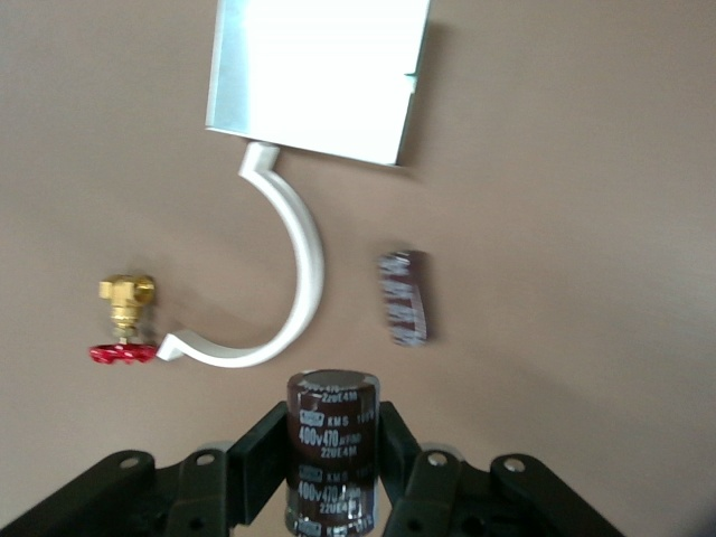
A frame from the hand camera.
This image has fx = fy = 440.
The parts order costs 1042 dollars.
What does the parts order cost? 1042 dollars
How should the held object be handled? Grip it gently around its sides so it isn't crushed, and keep clear of its terminals in case it holds a charge.
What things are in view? There are two dark-brown capacitors, a brass valve with a red handle, a white curved piece, a shiny box-like object and black gripper fingers.
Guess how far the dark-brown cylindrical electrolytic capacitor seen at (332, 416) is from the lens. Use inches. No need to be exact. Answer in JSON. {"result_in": 5}
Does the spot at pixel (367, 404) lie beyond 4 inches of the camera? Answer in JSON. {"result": true}
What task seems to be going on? The gripper seems to be picking up or moving a dark-brown cylindrical capacitor.
